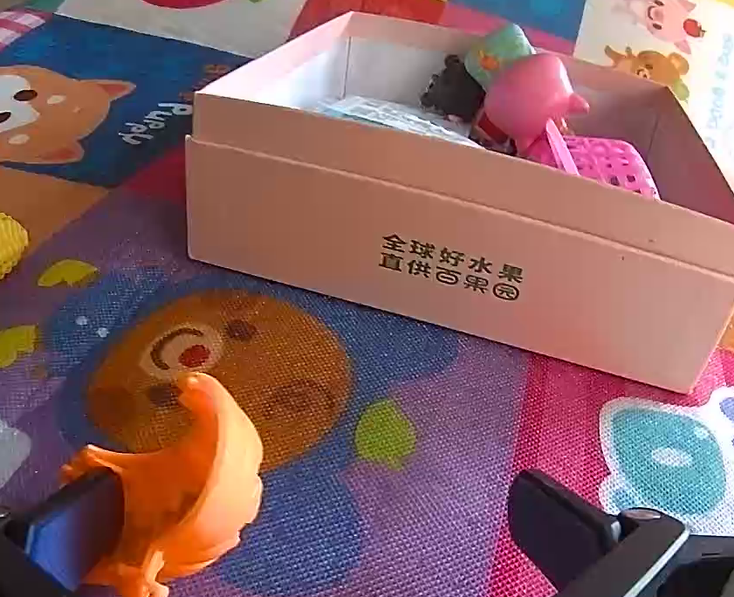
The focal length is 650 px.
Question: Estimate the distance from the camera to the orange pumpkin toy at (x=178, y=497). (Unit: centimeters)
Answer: The depth is 11.7 centimeters.

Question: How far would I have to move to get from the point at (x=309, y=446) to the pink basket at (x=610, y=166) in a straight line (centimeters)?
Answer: It's about 13.9 centimeters.

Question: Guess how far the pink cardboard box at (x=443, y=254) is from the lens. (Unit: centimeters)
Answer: I'd say 21.5 centimeters.

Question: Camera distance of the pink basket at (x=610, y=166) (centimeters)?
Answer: Estimated at 21.5 centimeters.

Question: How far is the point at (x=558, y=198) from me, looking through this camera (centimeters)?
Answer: I'd estimate 19.7 centimeters.

